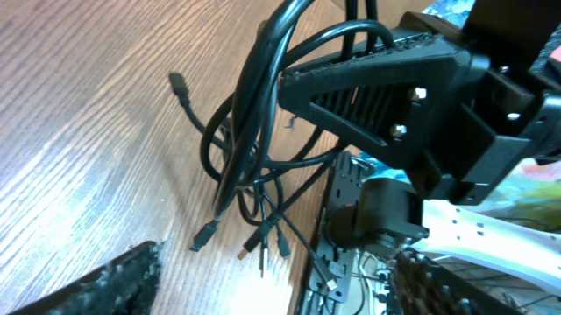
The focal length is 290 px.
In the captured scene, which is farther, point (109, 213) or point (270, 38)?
point (109, 213)

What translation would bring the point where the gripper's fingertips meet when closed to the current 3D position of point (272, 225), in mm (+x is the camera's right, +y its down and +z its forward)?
(-11, 58, 291)

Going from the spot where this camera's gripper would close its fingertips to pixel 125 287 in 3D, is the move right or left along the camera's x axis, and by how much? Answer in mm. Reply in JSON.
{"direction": "left", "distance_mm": 40}

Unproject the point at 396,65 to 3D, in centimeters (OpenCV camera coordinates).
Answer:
(5.1, -4.1, 12.5)

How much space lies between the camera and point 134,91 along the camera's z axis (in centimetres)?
38.9

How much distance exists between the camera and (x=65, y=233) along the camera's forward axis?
0.30m

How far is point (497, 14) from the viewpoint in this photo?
0.441 ft

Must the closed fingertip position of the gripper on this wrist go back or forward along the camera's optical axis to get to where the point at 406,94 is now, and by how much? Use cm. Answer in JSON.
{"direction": "forward", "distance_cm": 3.9}

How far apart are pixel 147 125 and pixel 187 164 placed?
74 mm

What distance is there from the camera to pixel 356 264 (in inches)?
17.89

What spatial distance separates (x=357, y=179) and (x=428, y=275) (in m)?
0.44

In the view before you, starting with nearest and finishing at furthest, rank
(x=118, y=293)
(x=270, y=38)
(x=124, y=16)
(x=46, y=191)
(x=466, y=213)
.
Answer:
(x=118, y=293) < (x=270, y=38) < (x=46, y=191) < (x=466, y=213) < (x=124, y=16)

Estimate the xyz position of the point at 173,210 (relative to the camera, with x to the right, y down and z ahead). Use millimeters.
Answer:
(-138, 67, 363)

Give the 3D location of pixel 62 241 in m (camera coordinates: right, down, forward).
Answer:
(-0.231, 0.088, 0.298)

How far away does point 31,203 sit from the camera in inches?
11.67

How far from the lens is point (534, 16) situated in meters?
0.12

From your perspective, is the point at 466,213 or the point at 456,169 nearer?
the point at 456,169

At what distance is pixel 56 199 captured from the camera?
0.31m

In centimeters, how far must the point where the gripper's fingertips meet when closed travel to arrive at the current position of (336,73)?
8.4

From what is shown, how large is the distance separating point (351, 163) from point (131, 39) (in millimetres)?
406

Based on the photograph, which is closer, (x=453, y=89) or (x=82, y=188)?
(x=453, y=89)

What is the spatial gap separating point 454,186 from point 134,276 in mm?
140

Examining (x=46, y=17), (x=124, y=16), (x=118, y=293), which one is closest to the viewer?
(x=118, y=293)

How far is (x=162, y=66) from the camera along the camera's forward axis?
423mm

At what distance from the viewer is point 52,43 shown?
35.9cm

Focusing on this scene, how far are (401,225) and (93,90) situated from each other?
413mm

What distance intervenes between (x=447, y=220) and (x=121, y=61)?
18.48 inches
